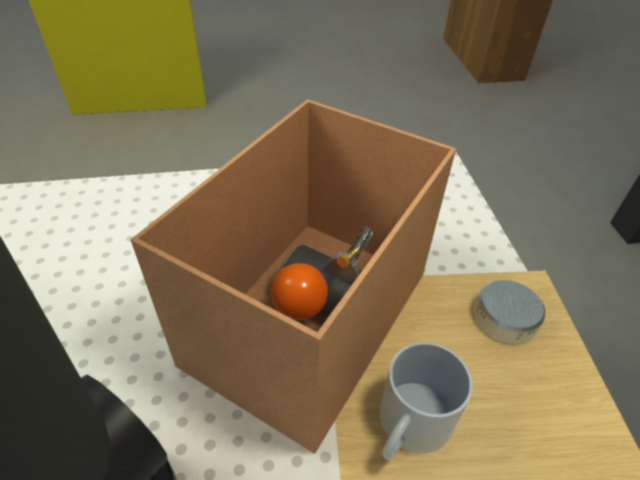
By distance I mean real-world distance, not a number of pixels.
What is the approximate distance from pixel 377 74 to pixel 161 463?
2.453m

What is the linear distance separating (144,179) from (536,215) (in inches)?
58.06

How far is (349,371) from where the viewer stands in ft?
1.692

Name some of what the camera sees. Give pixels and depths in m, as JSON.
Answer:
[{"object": "ball", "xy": [299, 291], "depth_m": 0.545}, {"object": "mug", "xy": [427, 391], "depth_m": 0.577}]

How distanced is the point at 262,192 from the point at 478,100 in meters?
2.096

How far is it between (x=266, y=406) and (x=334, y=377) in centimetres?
9.8

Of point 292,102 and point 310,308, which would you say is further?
point 292,102

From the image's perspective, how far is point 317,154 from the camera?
0.667 metres

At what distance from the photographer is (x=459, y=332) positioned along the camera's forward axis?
2.105ft

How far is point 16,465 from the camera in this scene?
0.272 metres

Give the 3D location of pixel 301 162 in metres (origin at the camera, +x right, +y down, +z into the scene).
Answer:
(-0.025, -0.106, 0.668)

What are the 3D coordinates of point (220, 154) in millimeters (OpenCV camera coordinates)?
(-416, -358, 2044)

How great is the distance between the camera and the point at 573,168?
203.3 centimetres

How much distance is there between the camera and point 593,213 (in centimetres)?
183.5

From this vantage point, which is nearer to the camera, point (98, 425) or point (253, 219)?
point (98, 425)

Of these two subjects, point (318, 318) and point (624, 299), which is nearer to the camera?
point (318, 318)

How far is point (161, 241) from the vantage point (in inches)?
18.61

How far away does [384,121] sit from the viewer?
2256mm
